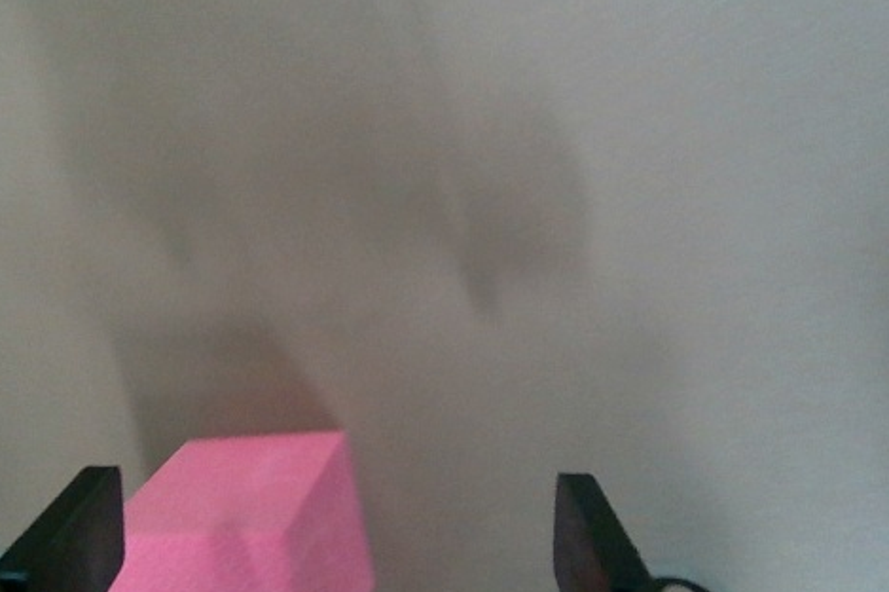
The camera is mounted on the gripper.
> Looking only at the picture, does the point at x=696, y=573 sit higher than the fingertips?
No.
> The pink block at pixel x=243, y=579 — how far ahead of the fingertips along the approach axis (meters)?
The remaining forward travel before the fingers are even with the pink block at pixel x=243, y=579 is 0.02 meters.
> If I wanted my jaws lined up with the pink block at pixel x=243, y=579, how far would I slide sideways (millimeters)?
The horizontal offset in the image from the tool tip to the pink block at pixel x=243, y=579 is 27 millimeters left.
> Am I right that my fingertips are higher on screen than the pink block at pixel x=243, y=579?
Yes.
